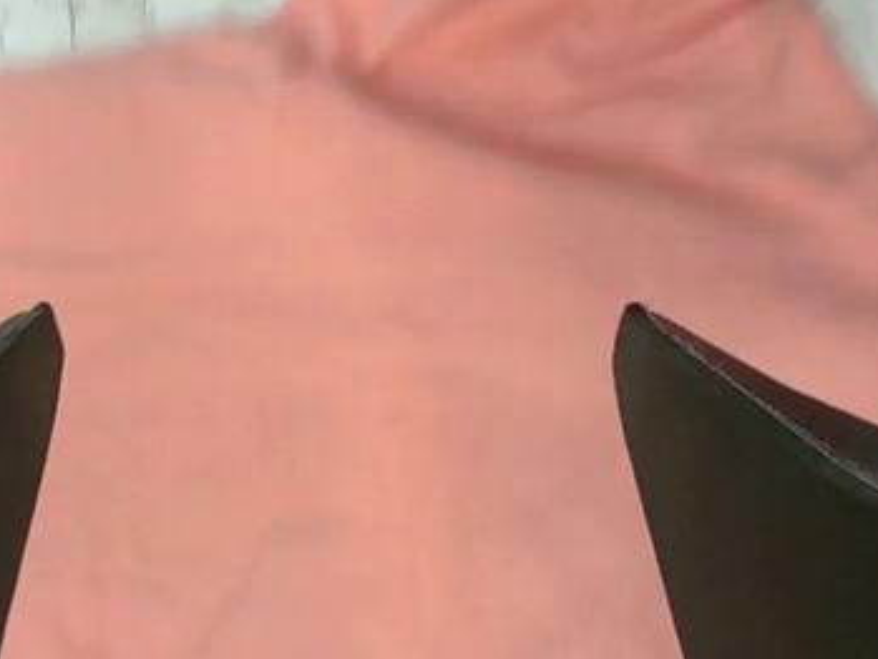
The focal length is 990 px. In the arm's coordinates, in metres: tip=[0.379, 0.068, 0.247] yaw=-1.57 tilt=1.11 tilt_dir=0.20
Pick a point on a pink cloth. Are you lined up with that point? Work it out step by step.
Pink cloth: at (338, 240)
Spot straight below the gripper: (575, 373)
Error right in the picture: about -0.092 m
Error up in the picture: about 0.054 m
Picture right, in the arm's axes = (cos(yaw), sin(yaw)) = (cos(-1.57), sin(-1.57)) = (0.001, -1.000)
Picture up, in the arm's axes = (-sin(yaw), cos(yaw)) = (1.000, 0.001)
Move = error right * picture right + error up * picture up = -0.092 * (0.001, -1.000) + 0.054 * (1.000, 0.001) = (0.054, 0.092) m
Target = tip + move = (0.379, 0.068) + (0.054, 0.092) = (0.433, 0.160) m
Length of the move = sqrt(0.054^2 + 0.092^2) = 0.107 m
Lined up (within 0.02 m)? 0.107 >= 0.02, so no
